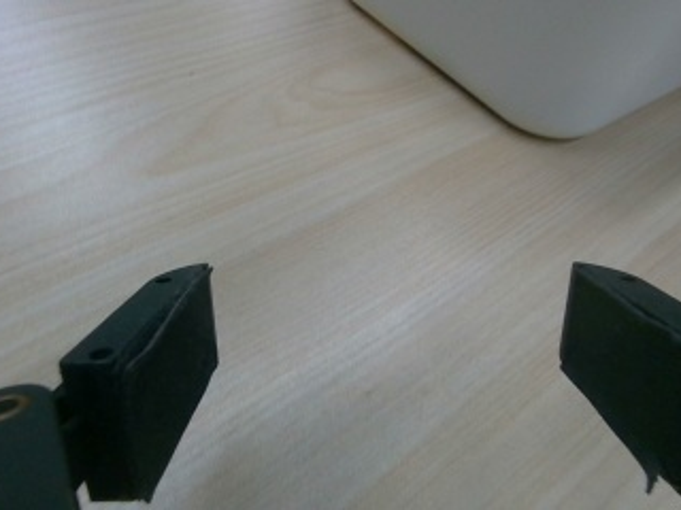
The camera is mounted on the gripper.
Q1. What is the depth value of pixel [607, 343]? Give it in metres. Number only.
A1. 0.080

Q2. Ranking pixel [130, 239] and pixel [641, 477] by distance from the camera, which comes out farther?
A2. pixel [130, 239]

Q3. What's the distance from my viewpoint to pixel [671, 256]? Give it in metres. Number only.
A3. 0.179

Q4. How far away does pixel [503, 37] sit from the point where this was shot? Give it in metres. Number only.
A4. 0.190

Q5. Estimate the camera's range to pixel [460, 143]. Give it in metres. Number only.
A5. 0.206

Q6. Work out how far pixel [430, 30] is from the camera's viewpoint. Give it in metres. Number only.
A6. 0.223

